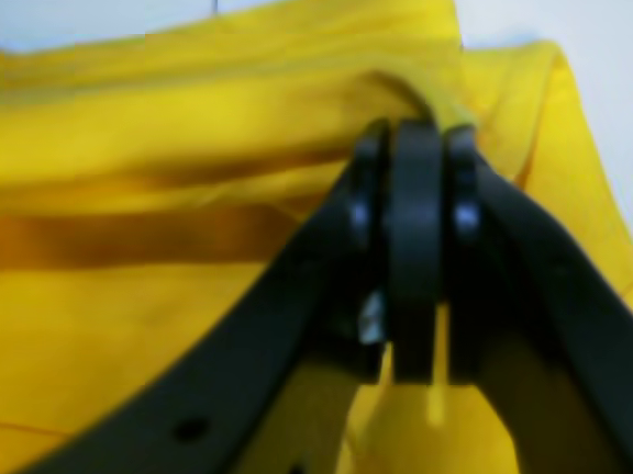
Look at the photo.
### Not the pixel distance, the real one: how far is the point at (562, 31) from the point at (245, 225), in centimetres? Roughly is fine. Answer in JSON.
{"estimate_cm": 11}

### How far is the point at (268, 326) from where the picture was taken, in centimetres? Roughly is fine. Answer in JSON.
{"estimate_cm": 8}

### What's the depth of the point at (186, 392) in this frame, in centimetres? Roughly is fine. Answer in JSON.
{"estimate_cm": 7}

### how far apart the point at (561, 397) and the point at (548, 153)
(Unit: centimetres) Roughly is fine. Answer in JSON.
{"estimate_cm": 12}

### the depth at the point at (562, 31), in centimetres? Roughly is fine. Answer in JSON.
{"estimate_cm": 17}

